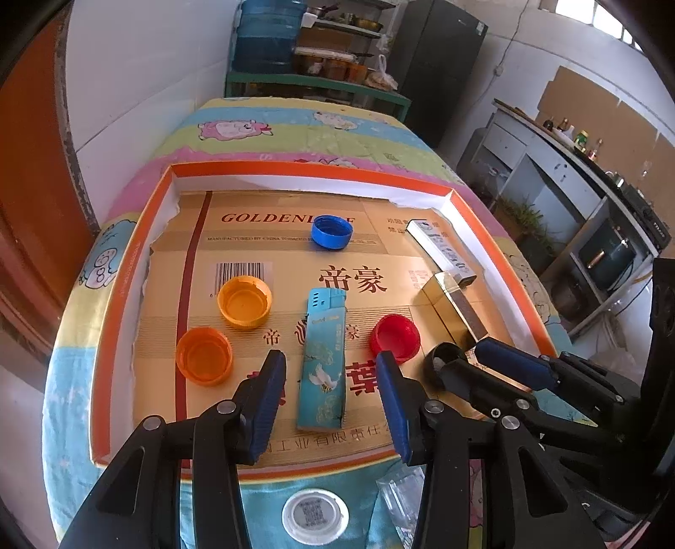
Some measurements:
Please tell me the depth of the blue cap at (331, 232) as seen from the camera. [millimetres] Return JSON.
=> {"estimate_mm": 196}
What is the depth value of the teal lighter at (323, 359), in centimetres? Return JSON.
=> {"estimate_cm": 13.0}
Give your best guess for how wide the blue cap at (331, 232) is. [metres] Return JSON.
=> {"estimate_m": 0.030}
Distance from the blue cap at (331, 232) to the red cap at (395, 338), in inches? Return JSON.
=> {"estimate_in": 3.6}
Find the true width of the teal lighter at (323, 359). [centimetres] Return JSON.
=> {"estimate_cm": 2.2}
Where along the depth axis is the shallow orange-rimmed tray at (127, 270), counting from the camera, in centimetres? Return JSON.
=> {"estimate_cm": 11.8}
